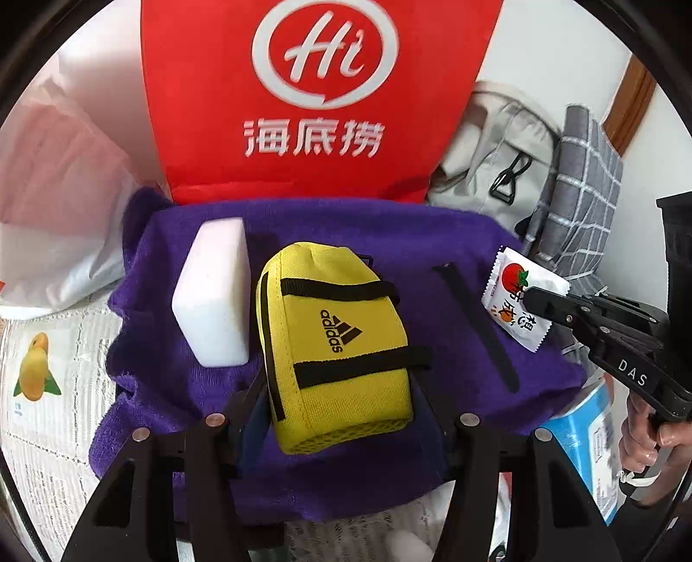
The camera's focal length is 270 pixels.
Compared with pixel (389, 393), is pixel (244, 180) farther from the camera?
Yes.
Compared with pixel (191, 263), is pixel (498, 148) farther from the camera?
Yes.
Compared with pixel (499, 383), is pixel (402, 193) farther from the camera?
Yes.
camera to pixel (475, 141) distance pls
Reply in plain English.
Around 0.202 metres.
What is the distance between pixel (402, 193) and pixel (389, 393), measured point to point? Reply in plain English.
Somewhere around 0.178 metres.
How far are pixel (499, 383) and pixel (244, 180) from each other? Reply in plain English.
They're about 0.256 metres apart.
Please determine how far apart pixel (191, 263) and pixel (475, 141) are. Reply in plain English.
approx 0.263 metres
